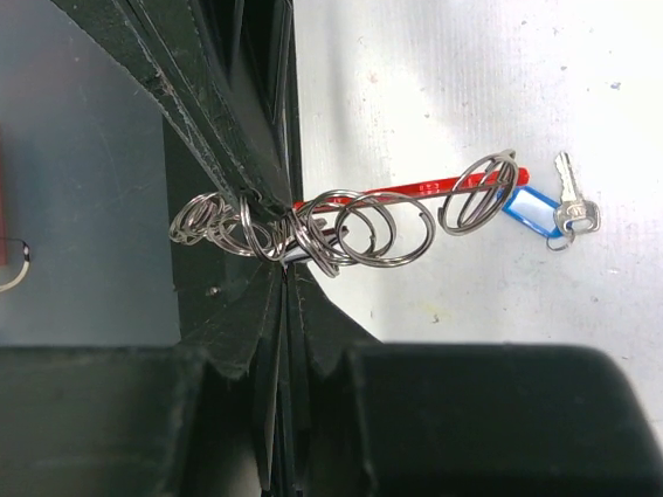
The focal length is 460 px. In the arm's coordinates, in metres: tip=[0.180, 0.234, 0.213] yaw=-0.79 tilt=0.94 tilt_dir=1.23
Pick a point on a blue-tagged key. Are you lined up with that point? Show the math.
Blue-tagged key: at (527, 205)
Where the gripper would land if lowered vertically: (437, 227)
Offset right in the image ≈ 0.058 m
Offset up in the image ≈ 0.017 m
Image right, in the arm's axes = (cos(yaw), sin(yaw)) = (cos(-0.79), sin(-0.79)) = (0.704, -0.710)
Image up, in the arm's axes = (-sin(yaw), cos(yaw)) = (0.710, 0.704)
Move = offset right × image right + offset up × image up = 0.058 × (0.704, -0.710) + 0.017 × (0.710, 0.704) = (0.053, -0.029) m
New position = tip + move = (0.180, 0.234) + (0.053, -0.029) = (0.233, 0.205) m
Distance to move = √(0.053² + (-0.029)²) = 0.060 m
Lined up (within 0.02 m)? 0.060 ≥ 0.02, so no
